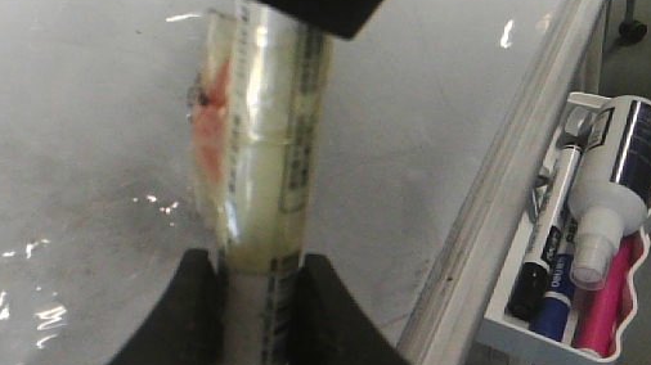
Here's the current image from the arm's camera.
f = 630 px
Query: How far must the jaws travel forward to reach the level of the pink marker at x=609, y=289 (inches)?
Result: Around 8in.
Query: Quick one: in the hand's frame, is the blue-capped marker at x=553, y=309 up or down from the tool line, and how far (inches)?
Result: 6in down.
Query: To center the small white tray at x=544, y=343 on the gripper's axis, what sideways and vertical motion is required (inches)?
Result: 6in to the right and 6in down.
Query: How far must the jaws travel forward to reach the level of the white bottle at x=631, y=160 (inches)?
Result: Around 10in.
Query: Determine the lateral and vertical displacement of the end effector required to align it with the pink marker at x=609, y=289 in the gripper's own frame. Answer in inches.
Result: 8in to the right and 6in down.
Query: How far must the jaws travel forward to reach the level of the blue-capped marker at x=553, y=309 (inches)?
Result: Around 8in.
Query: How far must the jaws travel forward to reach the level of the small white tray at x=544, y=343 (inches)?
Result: Around 7in.
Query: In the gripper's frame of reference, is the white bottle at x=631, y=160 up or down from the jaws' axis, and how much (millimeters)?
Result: 88mm down.
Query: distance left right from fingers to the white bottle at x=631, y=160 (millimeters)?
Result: 231mm to the right.
